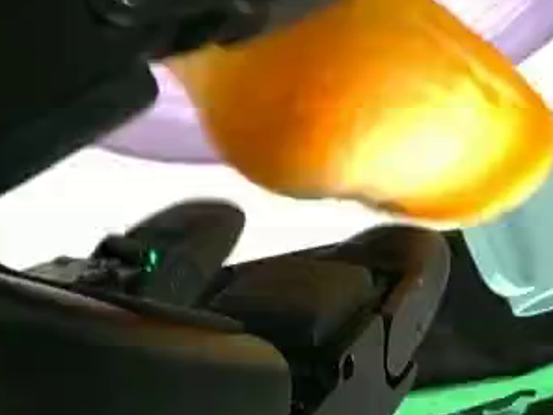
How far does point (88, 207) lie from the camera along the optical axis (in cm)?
34.6

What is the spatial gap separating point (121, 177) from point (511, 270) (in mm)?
202

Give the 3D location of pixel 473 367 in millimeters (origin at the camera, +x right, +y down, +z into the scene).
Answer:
(223, 180, 824)

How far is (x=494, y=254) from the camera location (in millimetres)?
383

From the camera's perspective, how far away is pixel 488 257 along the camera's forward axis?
384 millimetres

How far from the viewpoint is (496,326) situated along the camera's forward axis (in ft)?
2.749

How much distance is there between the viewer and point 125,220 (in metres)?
0.373

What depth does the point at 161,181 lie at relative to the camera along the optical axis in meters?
0.339

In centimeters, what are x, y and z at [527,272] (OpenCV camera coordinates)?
(13.0, 3.4, 37.5)

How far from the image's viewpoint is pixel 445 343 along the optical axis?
823mm

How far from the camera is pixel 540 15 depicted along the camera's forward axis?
0.258 m

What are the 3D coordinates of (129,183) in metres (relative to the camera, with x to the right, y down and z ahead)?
(-0.066, -0.011, 0.333)

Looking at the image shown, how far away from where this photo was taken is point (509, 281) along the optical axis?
14.82 inches
